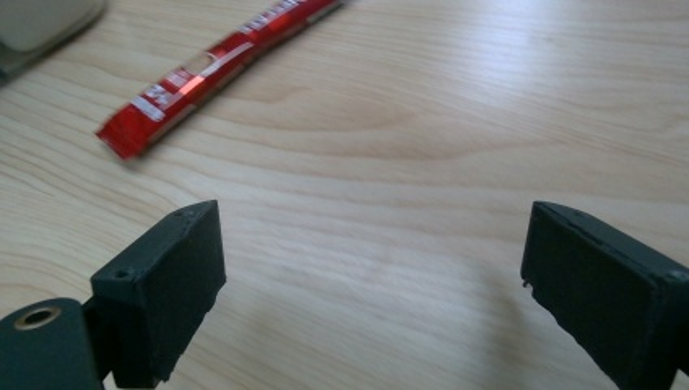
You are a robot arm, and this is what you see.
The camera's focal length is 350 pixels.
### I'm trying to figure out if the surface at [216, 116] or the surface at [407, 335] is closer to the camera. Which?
The surface at [407, 335]

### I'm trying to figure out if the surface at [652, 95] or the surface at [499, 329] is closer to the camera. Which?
The surface at [499, 329]

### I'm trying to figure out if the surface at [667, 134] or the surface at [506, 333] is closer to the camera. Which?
The surface at [506, 333]

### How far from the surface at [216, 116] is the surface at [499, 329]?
Approx. 141 millimeters

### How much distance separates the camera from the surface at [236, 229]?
Approx. 130 millimeters

